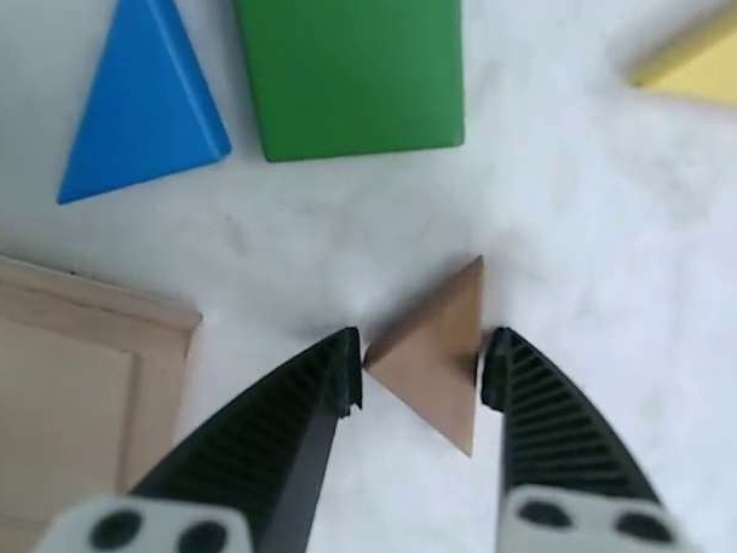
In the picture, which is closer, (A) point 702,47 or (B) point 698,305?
(A) point 702,47

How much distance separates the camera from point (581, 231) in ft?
0.371

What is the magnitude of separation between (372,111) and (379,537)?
0.120 meters

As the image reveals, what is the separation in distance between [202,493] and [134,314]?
4.6 centimetres

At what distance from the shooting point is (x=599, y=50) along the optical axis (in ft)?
0.318

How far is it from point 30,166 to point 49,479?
89 millimetres

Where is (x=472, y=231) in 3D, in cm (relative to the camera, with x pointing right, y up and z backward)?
(2.2, 0.9, -11.4)

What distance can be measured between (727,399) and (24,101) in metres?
0.166

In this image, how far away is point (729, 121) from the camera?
0.102 meters

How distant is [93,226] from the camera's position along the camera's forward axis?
0.384ft

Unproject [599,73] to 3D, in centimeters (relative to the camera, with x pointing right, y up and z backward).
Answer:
(4.2, 3.7, -9.9)

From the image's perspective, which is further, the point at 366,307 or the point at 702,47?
the point at 366,307

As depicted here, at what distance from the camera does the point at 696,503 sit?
147 mm

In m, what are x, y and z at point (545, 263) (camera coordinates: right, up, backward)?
(0.037, 0.003, -0.117)

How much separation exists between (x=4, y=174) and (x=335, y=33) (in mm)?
76

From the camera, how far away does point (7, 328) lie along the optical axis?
12.8 cm

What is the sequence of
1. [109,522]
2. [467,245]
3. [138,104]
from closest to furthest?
[109,522]
[138,104]
[467,245]

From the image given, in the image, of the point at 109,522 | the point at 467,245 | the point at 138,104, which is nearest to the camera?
the point at 109,522

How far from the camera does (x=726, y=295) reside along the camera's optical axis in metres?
0.118

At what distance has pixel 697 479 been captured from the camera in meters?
0.143

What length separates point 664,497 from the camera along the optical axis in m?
0.146

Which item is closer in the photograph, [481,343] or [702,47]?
[702,47]
